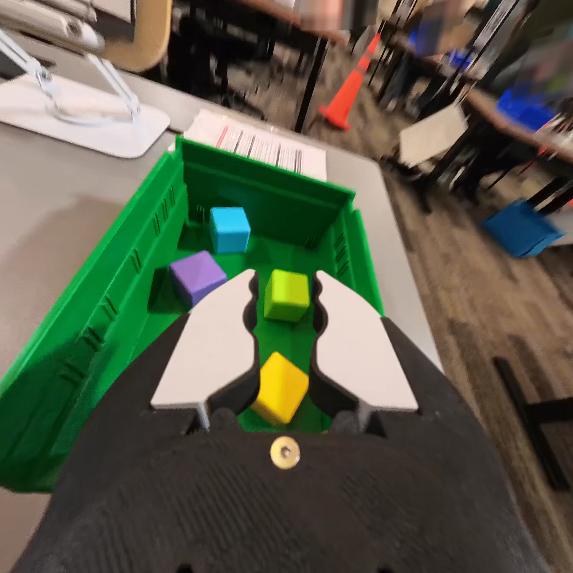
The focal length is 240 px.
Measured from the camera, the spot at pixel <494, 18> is 190 cm away.
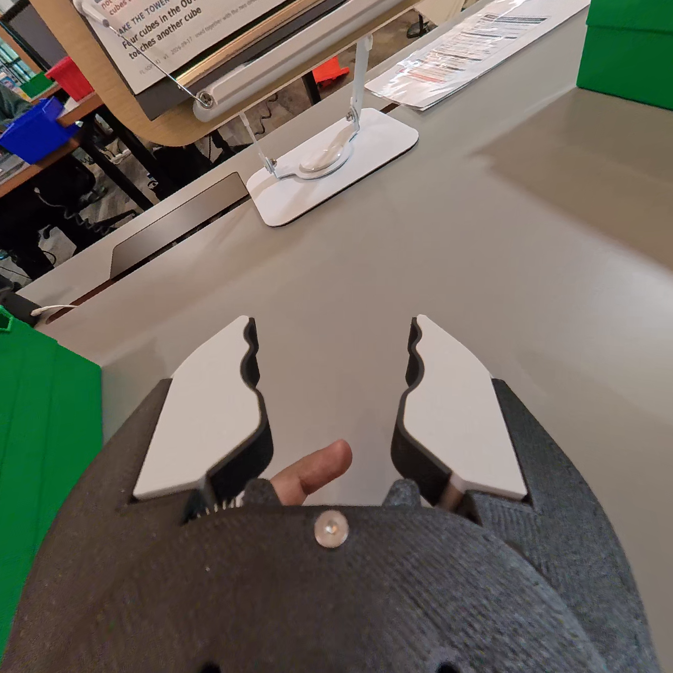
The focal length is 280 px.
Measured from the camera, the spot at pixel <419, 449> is 7 cm away.
